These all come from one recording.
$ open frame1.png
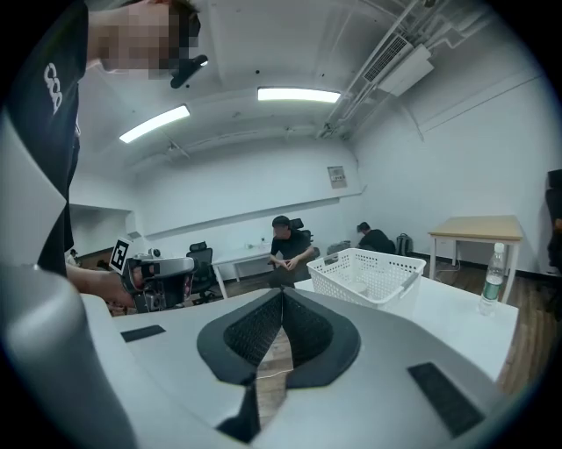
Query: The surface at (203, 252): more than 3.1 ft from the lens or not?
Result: Yep.
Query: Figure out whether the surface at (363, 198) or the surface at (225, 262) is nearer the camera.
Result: The surface at (225, 262).
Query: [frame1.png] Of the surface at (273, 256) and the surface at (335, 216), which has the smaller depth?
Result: The surface at (273, 256).
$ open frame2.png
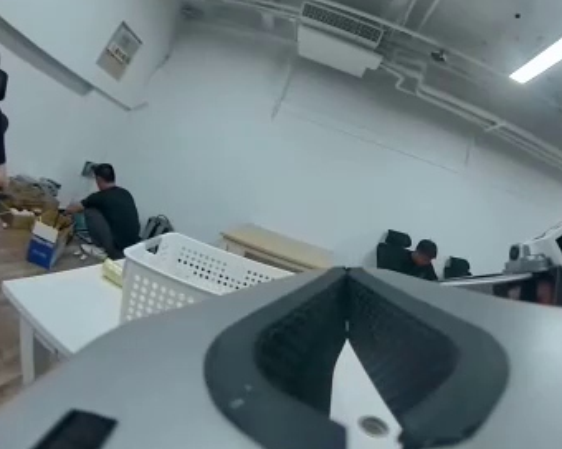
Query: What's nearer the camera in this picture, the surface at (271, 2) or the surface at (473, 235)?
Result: The surface at (271, 2).
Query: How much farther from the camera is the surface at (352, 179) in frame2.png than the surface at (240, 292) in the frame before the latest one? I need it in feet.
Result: 1.7 ft.
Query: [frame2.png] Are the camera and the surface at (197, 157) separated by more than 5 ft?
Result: Yep.
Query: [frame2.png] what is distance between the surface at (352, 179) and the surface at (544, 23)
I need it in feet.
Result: Around 9.5 ft.
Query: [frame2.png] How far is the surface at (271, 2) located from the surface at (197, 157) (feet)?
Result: Around 6.8 ft.
